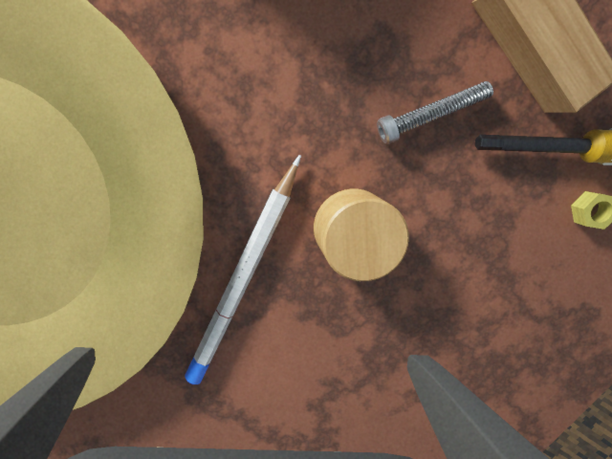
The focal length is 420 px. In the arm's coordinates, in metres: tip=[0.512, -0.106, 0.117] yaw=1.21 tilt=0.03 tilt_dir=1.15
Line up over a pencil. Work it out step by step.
Pencil: at (242, 275)
Where the gripper would land: (248, 283)
Error right in the image ≈ -0.003 m
Error up in the image ≈ 0.005 m
Image right, in the arm's axes = (cos(yaw), sin(yaw)) = (cos(1.21), sin(1.21)) = (0.353, 0.936)
Image up, in the arm's axes = (-sin(yaw), cos(yaw)) = (-0.936, 0.353)
Move = error right × image right + error up × image up = -0.003 × (0.353, 0.936) + 0.005 × (-0.936, 0.353) = (-0.006, -0.001) m
New position = tip + move = (0.512, -0.106) + (-0.006, -0.001) = (0.506, -0.107) m
Length of the move = √((-0.006)² + (-0.001)²) = 0.006 m
Lined up before the move (within 0.02 m)? 0.006 < 0.02, so yes
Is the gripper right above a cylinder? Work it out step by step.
Cylinder: at (360, 234)
Where the gripper would land: (248, 283)
Error right in the image ≈ 0.049 m
Error up in the image ≈ 0.032 m
Image right, in the arm's axes = (cos(yaw), sin(yaw)) = (cos(1.21), sin(1.21)) = (0.353, 0.936)
Image up, in the arm's axes = (-sin(yaw), cos(yaw)) = (-0.936, 0.353)
Move = error right × image right + error up × image up = 0.049 × (0.353, 0.936) + 0.032 × (-0.936, 0.353) = (-0.013, 0.057) m
New position = tip + move = (0.512, -0.106) + (-0.013, 0.057) = (0.499, -0.049) m
Length of the move = √((-0.013)² + 0.057²) = 0.058 m
Lined up (within 0.02 m)? 0.058 ≥ 0.02, so no
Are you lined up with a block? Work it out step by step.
Block: at (551, 50)
Where the gripper would land: (248, 283)
Error right in the image ≈ 0.121 m
Error up in the image ≈ 0.110 m
Image right, in the arm's axes = (cos(yaw), sin(yaw)) = (cos(1.21), sin(1.21)) = (0.353, 0.936)
Image up, in the arm's axes = (-sin(yaw), cos(yaw)) = (-0.936, 0.353)
Move = error right × image right + error up × image up = 0.121 × (0.353, 0.936) + 0.110 × (-0.936, 0.353) = (-0.060, 0.152) m
New position = tip + move = (0.512, -0.106) + (-0.060, 0.152) = (0.452, 0.046) m
Length of the move = √((-0.060)² + 0.152²) = 0.163 m
Lined up (within 0.02 m)? 0.163 ≥ 0.02, so no
